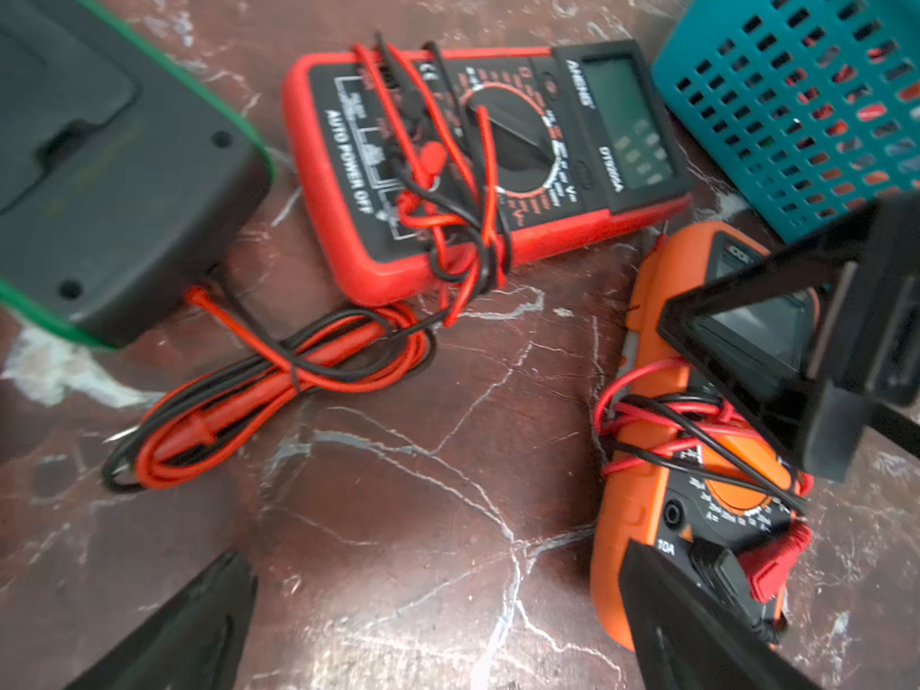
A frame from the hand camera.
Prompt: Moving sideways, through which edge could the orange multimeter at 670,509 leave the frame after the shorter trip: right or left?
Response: Right.

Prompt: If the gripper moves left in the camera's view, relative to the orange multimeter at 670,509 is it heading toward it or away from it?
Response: Away from it.

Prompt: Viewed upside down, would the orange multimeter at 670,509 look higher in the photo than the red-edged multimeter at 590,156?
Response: Yes.

